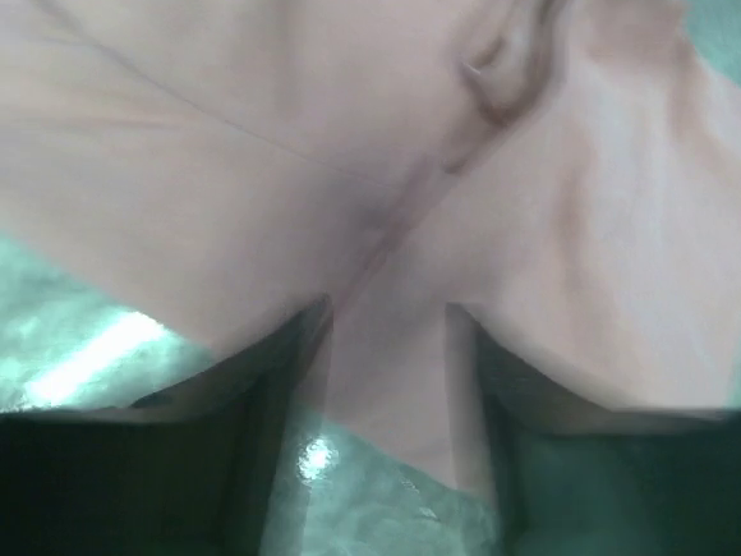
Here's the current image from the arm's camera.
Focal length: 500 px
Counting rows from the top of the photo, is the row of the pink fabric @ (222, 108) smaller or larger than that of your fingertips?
The row number is smaller for the pink fabric @ (222, 108).
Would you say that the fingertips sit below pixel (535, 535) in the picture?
No.
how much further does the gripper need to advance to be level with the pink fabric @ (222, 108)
Roughly 86 mm ahead of the tips.
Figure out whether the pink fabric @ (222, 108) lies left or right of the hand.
Confirmed: left.
